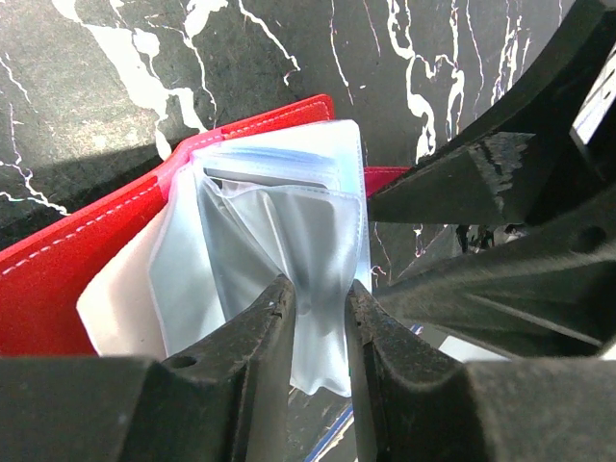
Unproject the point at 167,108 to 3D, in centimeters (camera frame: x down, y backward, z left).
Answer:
(-4.1, -14.1, 4.7)

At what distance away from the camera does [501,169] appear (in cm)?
17.3

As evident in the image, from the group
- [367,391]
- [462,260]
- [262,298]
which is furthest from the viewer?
[462,260]

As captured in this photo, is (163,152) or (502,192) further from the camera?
(502,192)

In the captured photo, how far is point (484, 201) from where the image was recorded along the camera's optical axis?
186mm

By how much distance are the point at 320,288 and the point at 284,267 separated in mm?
14

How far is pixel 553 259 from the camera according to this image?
0.382 feet

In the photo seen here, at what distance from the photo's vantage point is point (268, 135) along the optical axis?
14.6cm

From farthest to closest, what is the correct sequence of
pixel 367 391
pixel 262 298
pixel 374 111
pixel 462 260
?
1. pixel 374 111
2. pixel 462 260
3. pixel 262 298
4. pixel 367 391

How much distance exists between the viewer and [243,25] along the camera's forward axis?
15.2 cm

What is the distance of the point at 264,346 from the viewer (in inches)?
3.36

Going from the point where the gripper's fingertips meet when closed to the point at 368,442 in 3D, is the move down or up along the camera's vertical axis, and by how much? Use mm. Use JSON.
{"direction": "down", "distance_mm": 19}

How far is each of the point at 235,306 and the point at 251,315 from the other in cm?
4.8

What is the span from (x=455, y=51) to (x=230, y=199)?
0.193 meters

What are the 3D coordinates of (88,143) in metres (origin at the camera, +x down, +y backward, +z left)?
(-0.026, -0.127, 0.066)

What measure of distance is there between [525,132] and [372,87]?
0.080 m

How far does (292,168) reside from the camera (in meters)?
0.142

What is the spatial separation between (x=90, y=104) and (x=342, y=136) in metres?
0.080

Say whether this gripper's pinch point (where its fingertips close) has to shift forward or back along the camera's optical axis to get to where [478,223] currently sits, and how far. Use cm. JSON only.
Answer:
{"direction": "forward", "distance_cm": 4.7}

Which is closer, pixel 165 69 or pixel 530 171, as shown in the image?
pixel 165 69

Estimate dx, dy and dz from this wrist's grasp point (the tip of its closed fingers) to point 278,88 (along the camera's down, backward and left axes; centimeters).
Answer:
(-7.7, -2.1, 1.5)

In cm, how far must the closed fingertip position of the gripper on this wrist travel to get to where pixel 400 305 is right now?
3.2

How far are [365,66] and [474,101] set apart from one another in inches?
4.93

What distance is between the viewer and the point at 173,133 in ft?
0.475

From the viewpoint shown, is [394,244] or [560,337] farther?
[394,244]

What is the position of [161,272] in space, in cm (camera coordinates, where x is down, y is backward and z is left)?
(1.3, -13.4, 4.6)

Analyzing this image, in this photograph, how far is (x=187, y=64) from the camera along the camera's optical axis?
141mm
